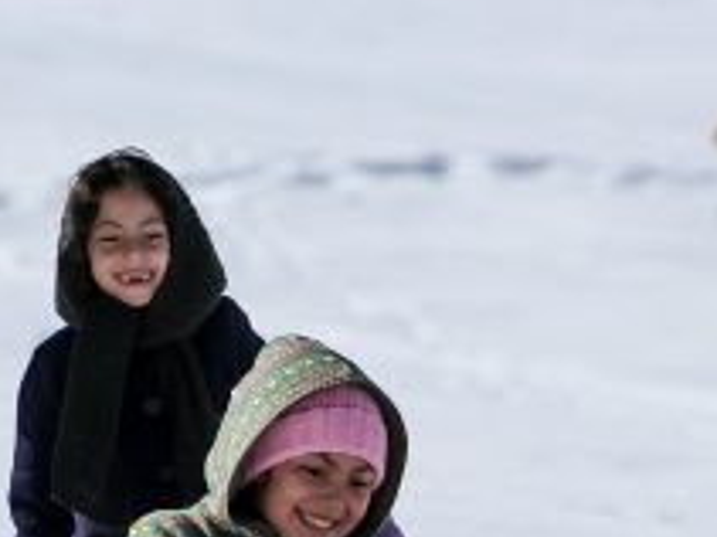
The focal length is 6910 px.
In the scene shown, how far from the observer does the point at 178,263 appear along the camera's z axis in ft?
35.3

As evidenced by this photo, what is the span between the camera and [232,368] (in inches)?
431

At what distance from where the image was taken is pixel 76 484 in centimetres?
1076

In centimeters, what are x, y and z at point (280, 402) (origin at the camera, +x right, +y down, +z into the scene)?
(-10, 16, 841)

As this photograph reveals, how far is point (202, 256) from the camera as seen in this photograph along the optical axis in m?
10.8

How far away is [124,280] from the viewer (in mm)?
10663

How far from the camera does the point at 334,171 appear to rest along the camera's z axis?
3160 centimetres

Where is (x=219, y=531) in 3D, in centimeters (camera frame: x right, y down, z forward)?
(-17, 33, 858)

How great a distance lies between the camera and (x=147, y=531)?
8568 mm

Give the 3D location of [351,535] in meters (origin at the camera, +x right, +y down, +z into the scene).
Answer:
(-0.01, 0.33, 8.60)

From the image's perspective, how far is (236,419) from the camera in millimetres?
8553

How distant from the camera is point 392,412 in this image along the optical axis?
848cm
